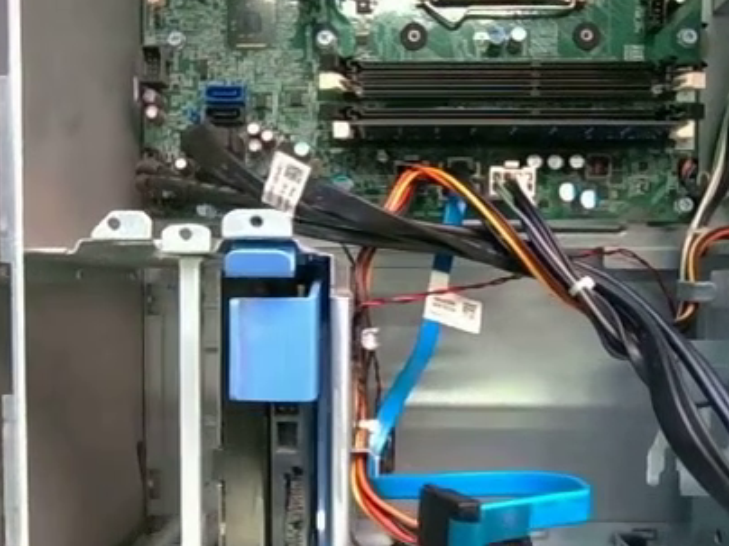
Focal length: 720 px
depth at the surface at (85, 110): 27 cm
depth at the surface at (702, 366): 24 cm
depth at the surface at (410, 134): 30 cm
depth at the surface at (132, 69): 31 cm
